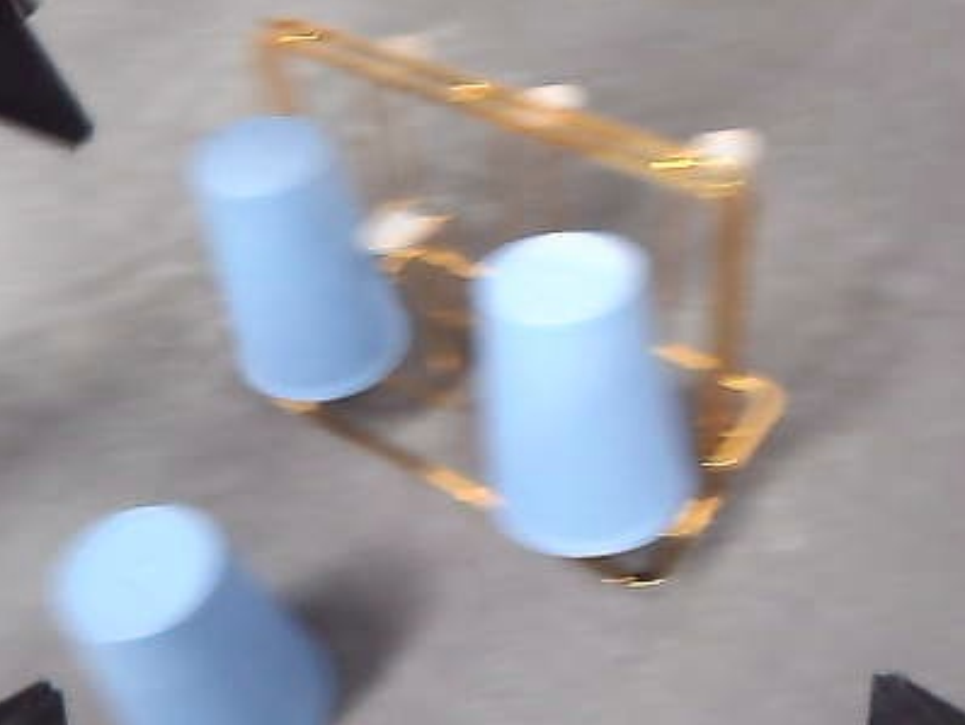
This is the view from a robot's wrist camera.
Which way do you tap the cupholder, right or left in this view, to open the gap between it and the table cup?
Answer: right
Which side of the table cup, right or left as the camera sees it, would you poke so that it slides closer to the cupholder?
Answer: left
